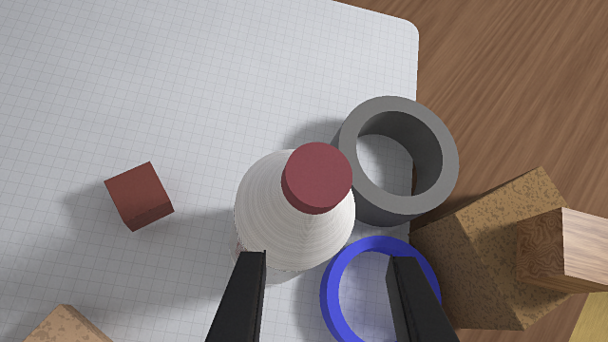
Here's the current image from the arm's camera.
1. How far is the block at <139, 197> from where the picture was taken?
30.1 centimetres
2. How much distance separates the camera from pixel <11, 154>?
32.7 centimetres
3. farther from camera: pixel <157, 72> than the bottle at <287, 225>?
yes
